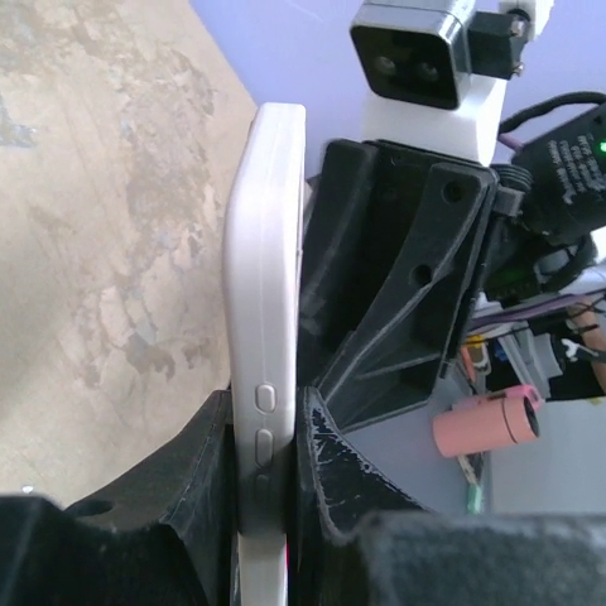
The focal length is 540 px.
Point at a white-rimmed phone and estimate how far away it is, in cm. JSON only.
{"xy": [264, 208], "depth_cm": 8.8}
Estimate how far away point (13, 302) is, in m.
0.32
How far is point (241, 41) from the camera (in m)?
0.66
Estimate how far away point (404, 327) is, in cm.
21.9
